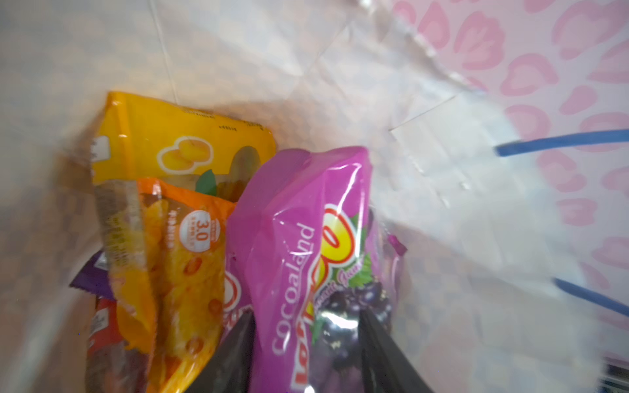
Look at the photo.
1. To hide the purple grape packet at (x=90, y=280), which half of the photo should you cover, the left or right?
(A) left
(B) right
(A) left
2. If the purple grape packet at (x=90, y=280) is tapped gently on its left side as the camera sees it, so it shifts a bit, are the purple grape-printed packet at (x=311, y=268) and the purple grape packet at (x=90, y=280) closer together or further apart afterwards?
(A) further apart
(B) closer together
(B) closer together
3. Someone ordered these by distance from the lens, farthest first: the purple grape packet at (x=90, y=280), then the purple grape-printed packet at (x=311, y=268). Is that wrong or correct?
(A) correct
(B) wrong
(A) correct
